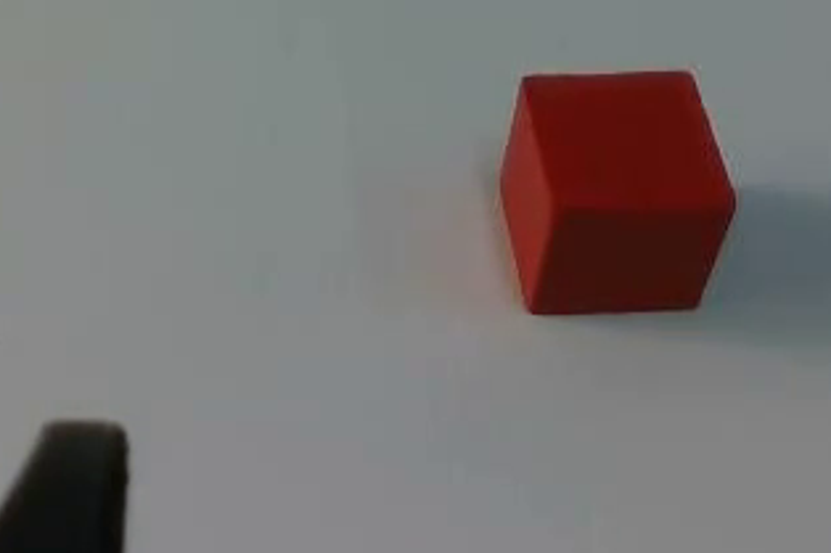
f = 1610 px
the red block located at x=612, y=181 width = 7 cm
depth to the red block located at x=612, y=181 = 43 cm
